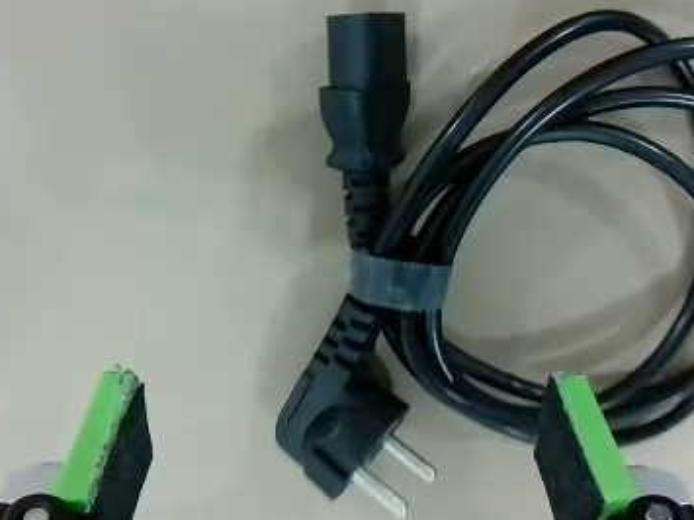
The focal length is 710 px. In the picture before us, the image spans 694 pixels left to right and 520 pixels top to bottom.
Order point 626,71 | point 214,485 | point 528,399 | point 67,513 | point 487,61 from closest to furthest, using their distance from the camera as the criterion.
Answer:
point 67,513 < point 626,71 < point 487,61 < point 528,399 < point 214,485

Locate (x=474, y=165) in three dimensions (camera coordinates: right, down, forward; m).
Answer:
(0.033, -0.025, 0.184)

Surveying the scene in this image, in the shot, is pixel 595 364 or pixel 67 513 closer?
pixel 67 513

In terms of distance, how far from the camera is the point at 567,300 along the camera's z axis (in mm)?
211

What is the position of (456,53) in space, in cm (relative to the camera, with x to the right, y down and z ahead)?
(3.1, -5.8, 19.3)

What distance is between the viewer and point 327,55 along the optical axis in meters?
0.195

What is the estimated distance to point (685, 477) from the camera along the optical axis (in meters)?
0.227

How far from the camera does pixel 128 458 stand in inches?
4.88

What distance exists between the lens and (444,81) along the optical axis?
195mm

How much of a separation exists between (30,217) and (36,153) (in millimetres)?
21

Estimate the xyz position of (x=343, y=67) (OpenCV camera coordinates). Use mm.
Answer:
(-1, -49, 177)

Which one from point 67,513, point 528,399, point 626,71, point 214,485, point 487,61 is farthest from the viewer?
point 214,485

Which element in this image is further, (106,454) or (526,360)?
(526,360)

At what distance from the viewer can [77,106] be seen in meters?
0.203

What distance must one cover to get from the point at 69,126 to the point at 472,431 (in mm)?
160

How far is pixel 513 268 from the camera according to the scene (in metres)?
0.209

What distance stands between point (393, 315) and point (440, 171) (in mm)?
43

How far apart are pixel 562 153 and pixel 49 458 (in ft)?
0.668

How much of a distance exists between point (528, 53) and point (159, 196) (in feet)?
0.376

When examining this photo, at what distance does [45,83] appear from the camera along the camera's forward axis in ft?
0.661

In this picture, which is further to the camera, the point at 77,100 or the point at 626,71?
the point at 77,100

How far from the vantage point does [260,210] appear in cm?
20.9

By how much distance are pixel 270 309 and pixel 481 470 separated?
0.290ft
